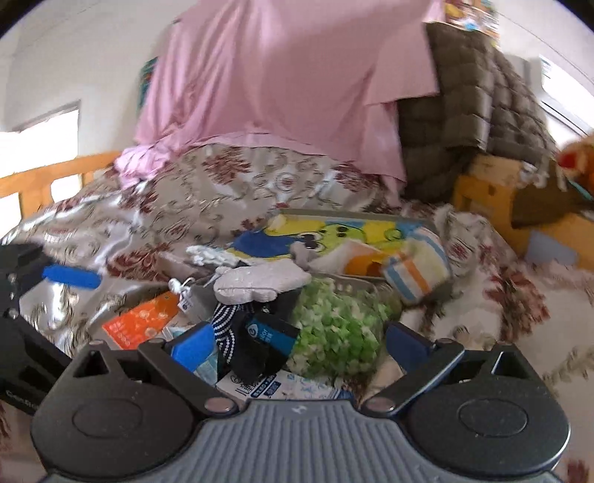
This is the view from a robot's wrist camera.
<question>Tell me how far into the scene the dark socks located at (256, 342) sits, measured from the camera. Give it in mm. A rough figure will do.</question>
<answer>From where the picture was taken, the dark socks located at (256, 342) are about 219mm away.</answer>
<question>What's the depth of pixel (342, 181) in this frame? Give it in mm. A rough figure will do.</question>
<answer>As far as I can tell, pixel (342, 181) is 700mm from the camera.</answer>
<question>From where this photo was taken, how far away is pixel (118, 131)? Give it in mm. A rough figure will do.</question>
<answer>The z-distance from the camera to pixel (118, 131) is 1081mm.</answer>
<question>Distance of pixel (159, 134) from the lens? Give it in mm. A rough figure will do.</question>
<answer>From the viewpoint of this photo, pixel (159, 134) is 996mm away.</answer>
